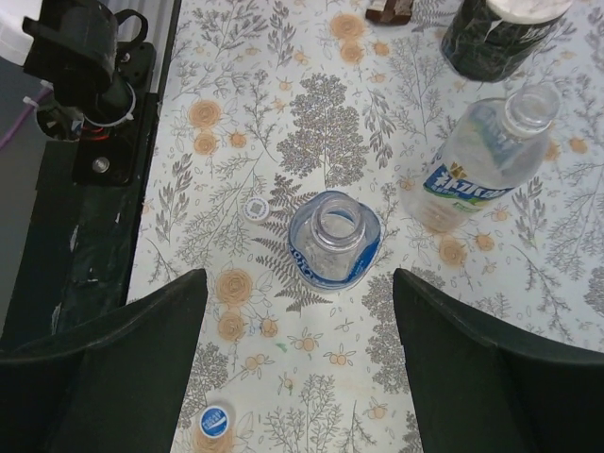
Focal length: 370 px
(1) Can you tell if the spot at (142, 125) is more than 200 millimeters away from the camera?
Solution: yep
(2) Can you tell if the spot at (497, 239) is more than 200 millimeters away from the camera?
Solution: yep
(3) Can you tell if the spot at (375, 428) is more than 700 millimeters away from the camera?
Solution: nope
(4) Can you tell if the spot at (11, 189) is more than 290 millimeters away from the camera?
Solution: yep
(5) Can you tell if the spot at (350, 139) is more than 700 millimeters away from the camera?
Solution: nope
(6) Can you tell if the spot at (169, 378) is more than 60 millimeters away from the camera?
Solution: yep
